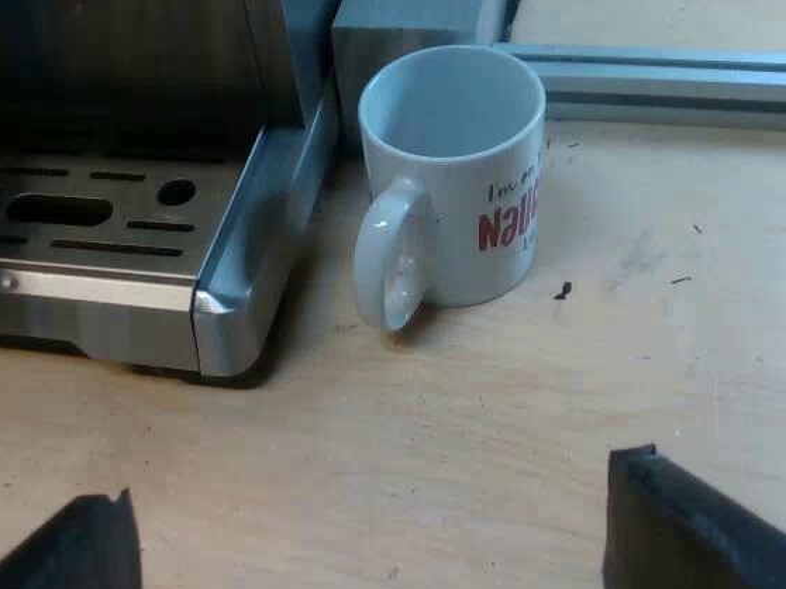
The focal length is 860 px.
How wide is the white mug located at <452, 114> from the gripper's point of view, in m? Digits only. 0.08
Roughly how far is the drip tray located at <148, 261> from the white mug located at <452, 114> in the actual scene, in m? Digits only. 0.16
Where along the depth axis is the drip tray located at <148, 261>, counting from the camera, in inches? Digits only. 15
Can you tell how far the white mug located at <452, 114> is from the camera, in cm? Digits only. 42
